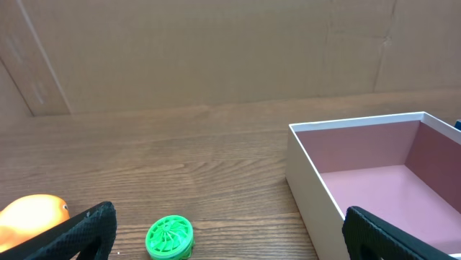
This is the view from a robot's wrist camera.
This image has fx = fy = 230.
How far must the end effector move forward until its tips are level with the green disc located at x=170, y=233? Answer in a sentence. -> The axial distance from the jaws to the green disc located at x=170, y=233 is 10.6 centimetres.
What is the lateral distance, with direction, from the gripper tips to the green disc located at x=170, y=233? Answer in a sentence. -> Compared with the fingertips, the green disc located at x=170, y=233 sits off to the side by 6.5 centimetres left.
